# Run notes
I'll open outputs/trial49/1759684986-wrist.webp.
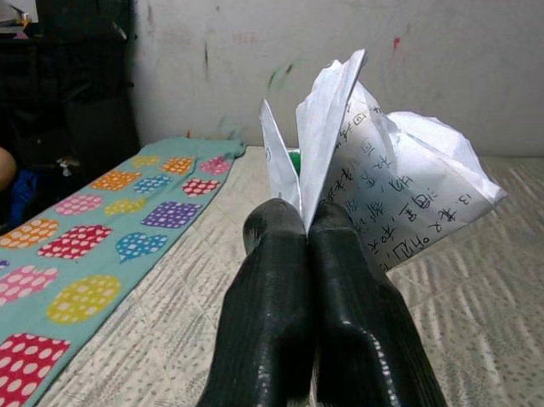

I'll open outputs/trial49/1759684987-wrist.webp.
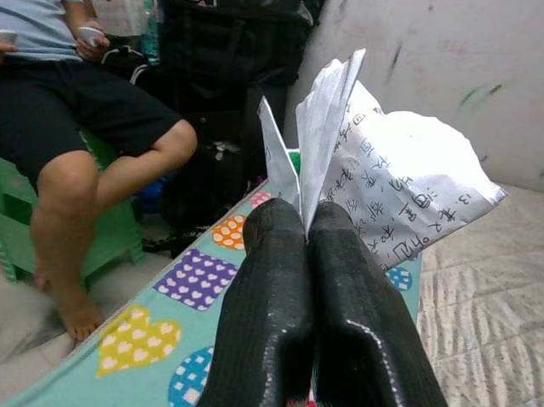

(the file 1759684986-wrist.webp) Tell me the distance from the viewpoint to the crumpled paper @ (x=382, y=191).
Approx. 10.9 cm.
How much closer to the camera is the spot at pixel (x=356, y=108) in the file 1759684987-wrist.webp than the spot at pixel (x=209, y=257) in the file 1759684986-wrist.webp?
65.3 cm.
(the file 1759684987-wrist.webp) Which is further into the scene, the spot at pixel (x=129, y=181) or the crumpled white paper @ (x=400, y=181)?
The spot at pixel (x=129, y=181).
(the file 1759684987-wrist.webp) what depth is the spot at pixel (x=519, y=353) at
Approx. 56.6 cm.
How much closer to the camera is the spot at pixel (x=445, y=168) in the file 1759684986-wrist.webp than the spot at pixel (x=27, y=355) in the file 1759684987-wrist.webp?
80.4 cm.
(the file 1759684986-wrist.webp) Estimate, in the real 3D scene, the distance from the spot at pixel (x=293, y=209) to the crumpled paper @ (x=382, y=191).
Approx. 3.4 cm.
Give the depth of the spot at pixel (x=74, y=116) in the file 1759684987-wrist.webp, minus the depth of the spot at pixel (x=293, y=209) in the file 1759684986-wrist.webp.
78.0 cm.
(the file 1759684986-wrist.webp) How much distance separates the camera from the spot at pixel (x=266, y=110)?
Approx. 13.6 cm.
